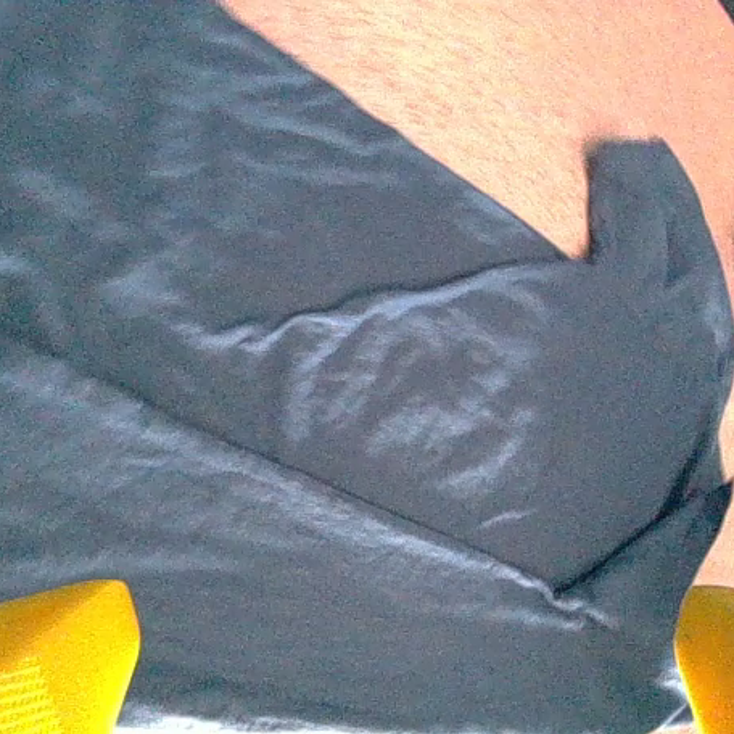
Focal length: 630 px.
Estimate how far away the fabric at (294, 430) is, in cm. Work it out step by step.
True size ≈ 32.6 cm
Edges: (278, 725), (315, 76)
Apparent size = sqrt((315 - 278)^2 + (725 - 76)^2) = 650 px
Distance from the camera = focal length * true size / apparent size = 630 * 32.6 / 650 = 31.6 cm
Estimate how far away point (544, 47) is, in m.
0.413
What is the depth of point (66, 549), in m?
0.252
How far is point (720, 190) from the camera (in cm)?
56.2
